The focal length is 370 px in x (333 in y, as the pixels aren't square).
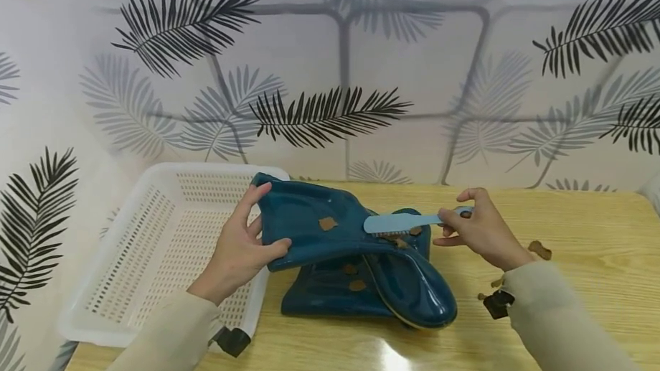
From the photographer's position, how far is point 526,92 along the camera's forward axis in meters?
0.578

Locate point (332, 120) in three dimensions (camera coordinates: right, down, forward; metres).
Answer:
(0.004, -0.126, 0.648)

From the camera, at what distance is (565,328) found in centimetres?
35.4

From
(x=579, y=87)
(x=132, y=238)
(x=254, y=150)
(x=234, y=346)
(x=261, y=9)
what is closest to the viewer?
(x=234, y=346)

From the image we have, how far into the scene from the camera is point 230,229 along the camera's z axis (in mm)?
430

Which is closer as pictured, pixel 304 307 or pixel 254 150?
pixel 304 307

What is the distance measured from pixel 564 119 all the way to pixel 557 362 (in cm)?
44.2

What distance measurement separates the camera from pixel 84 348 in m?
0.578

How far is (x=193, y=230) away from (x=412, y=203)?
0.439 m

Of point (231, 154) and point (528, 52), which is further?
point (231, 154)

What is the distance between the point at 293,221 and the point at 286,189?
0.061m

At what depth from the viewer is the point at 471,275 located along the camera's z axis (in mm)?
609

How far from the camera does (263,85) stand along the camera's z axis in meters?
0.593

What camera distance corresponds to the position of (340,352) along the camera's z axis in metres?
0.552

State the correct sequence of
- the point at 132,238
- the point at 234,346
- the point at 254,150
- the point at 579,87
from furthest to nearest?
the point at 254,150, the point at 132,238, the point at 579,87, the point at 234,346

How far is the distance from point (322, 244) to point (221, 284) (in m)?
0.137

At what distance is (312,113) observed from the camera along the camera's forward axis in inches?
25.04

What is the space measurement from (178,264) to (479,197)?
0.529m

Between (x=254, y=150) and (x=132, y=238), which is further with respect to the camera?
(x=254, y=150)

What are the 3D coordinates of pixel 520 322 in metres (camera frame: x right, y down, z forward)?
(0.212, 0.169, 0.404)

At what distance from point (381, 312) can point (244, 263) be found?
233 millimetres

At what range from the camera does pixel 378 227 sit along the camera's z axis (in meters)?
0.567

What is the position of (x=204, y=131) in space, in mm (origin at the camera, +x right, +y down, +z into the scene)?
(-229, -109, 683)
